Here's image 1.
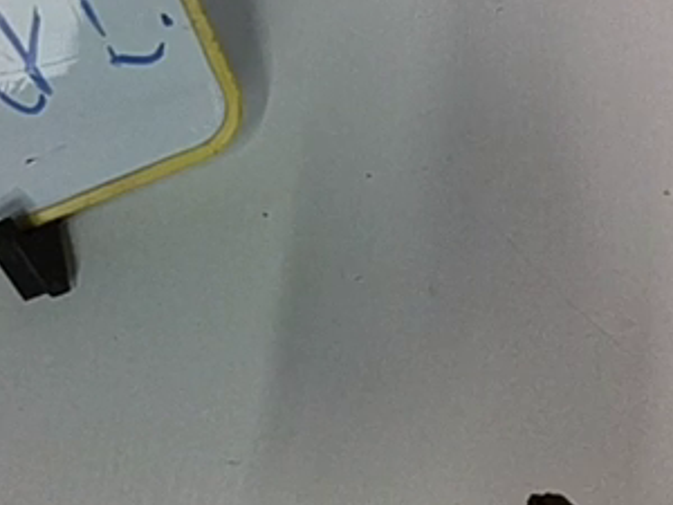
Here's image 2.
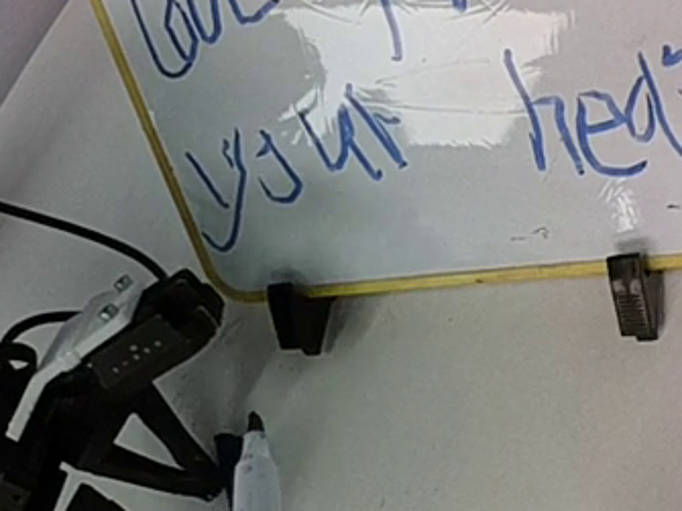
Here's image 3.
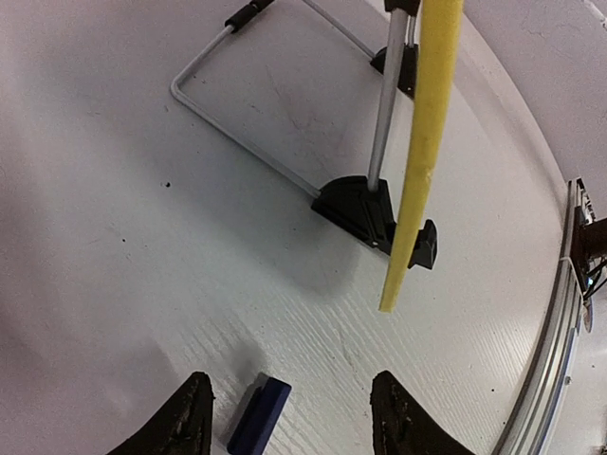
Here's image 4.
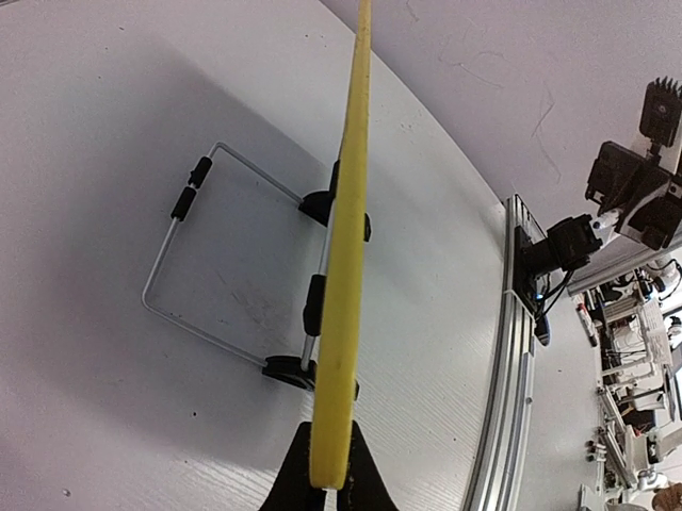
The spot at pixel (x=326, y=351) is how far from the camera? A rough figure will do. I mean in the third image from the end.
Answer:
13 inches
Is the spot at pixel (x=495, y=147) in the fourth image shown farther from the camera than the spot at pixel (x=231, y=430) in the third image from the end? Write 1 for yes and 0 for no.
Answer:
1
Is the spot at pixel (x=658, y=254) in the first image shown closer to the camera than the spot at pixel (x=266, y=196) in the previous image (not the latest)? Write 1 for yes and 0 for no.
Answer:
0
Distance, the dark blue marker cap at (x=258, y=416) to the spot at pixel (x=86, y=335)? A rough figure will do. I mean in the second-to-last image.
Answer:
3 inches
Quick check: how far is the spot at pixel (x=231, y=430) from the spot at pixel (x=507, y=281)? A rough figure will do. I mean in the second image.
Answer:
6 inches
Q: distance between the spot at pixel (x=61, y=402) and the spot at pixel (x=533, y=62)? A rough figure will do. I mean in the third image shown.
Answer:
31 inches
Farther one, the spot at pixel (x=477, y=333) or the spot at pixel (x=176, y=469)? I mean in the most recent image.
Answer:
the spot at pixel (x=477, y=333)
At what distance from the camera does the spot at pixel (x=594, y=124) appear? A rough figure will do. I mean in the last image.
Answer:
23 inches
